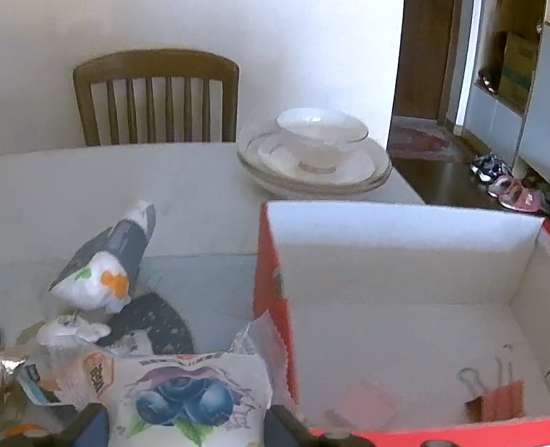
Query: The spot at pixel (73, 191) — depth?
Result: roughly 0.58 m
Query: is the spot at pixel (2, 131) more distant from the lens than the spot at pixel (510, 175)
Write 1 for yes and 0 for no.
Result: 0
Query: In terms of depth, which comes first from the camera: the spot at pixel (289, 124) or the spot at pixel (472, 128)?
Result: the spot at pixel (289, 124)
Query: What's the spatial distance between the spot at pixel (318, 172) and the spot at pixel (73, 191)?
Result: roughly 0.32 m
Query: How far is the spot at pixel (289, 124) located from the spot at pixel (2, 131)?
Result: roughly 1.07 m
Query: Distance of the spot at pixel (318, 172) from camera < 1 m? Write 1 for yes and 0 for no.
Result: 1
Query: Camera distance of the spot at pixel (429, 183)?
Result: roughly 2.40 m
